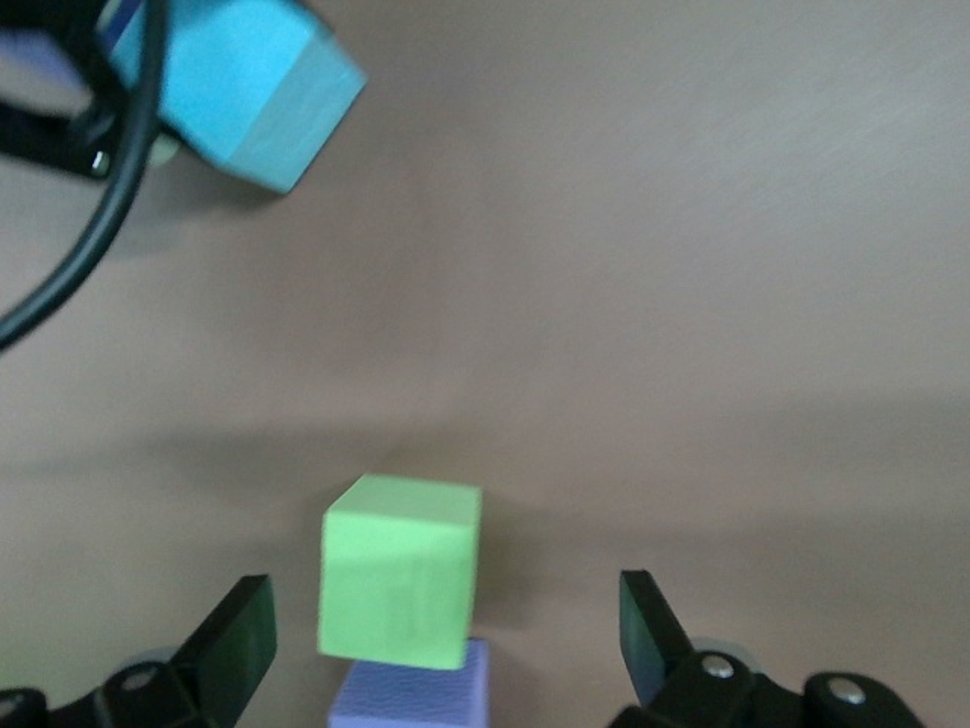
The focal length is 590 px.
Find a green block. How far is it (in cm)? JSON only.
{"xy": [399, 534], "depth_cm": 20.9}
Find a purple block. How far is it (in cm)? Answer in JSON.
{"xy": [382, 696], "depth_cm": 23.5}
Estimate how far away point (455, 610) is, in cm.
21.0
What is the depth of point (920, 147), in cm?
24.1
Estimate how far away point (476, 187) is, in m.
0.259
